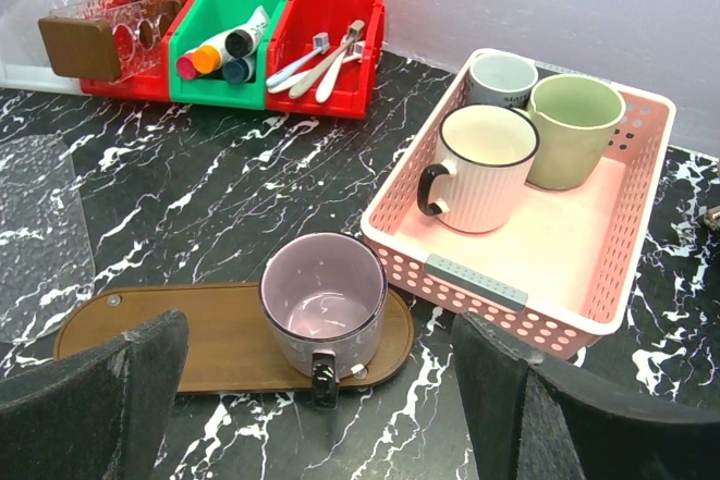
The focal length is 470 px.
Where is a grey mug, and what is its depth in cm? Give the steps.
Location: (501, 76)
Edges: (469, 75), (535, 81)
Apparent size = sqrt((535 - 469)^2 + (81 - 75)^2) = 66 px
Real size ≈ 6.6 cm
Distance = focal length * real size / apparent size = 470 * 6.6 / 66 = 47.0 cm
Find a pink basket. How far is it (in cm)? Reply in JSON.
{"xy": [522, 295], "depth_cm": 34.9}
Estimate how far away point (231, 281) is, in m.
0.464
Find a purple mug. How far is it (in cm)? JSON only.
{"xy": [322, 300], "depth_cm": 40.7}
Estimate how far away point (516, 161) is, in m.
0.401
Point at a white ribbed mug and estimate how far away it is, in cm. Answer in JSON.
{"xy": [483, 164], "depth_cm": 40.0}
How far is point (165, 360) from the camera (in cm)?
12.9
